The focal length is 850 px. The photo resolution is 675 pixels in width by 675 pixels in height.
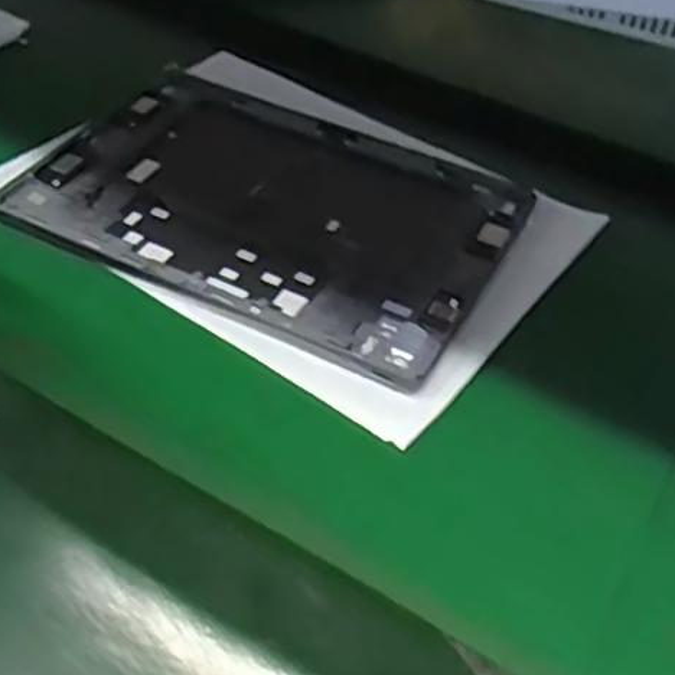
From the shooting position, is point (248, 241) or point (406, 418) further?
point (248, 241)

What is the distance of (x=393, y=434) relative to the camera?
1.214 feet

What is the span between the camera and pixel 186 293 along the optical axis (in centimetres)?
41.9

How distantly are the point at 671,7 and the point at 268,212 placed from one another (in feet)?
0.847

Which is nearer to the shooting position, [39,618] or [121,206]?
[39,618]

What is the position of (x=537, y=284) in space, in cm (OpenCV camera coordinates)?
(10.2, -2.7, 43.7)

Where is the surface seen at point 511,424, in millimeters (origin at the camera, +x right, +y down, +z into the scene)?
(89, 45, 436)

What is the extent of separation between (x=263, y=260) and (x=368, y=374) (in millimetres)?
95

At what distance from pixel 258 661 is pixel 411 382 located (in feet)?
0.484

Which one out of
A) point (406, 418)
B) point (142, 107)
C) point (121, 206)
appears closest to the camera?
point (406, 418)

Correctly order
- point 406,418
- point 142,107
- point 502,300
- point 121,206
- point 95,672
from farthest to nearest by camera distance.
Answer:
point 142,107
point 121,206
point 502,300
point 406,418
point 95,672

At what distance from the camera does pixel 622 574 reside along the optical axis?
1.291ft

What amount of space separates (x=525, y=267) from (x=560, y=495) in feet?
0.387

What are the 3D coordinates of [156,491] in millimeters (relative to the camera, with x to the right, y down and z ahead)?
(-73, 62, 343)

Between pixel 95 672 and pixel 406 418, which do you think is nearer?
pixel 95 672

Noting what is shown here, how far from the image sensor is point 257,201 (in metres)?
0.474

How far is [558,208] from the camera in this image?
0.481 metres

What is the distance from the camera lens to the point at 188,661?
0.295 metres

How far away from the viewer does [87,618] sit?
312mm

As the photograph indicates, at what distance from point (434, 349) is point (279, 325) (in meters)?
0.076

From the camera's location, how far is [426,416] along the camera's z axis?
0.379m

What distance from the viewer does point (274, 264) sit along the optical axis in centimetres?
44.5

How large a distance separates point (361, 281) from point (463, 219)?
7.5 centimetres
